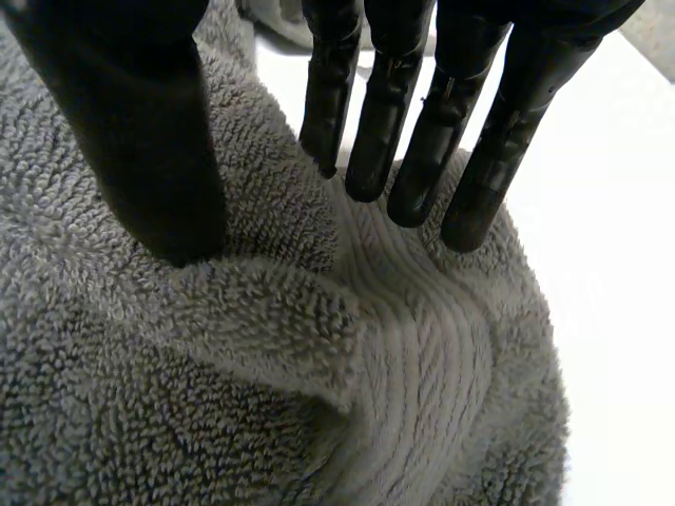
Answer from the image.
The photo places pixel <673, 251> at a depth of 261 mm.
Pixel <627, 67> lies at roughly 444 mm from the camera.
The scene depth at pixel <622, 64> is 444 mm.
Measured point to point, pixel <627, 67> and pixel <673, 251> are 287 mm apart.
